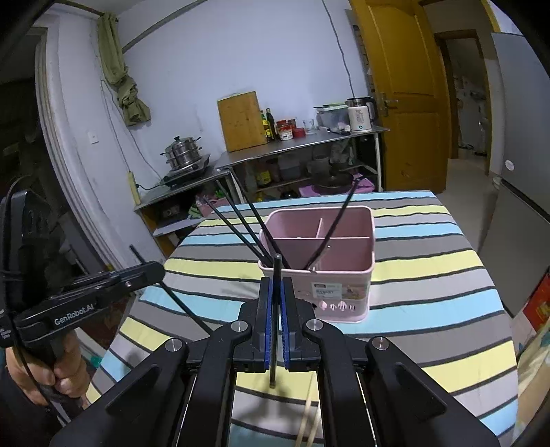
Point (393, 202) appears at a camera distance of 51.8 centimeters.
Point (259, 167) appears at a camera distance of 157.6 centimeters.
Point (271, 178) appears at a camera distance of 163.4 centimeters.
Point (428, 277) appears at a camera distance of 28.3 centimeters.
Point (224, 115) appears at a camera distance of 142.9 centimeters.
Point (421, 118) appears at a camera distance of 122.9 centimeters.
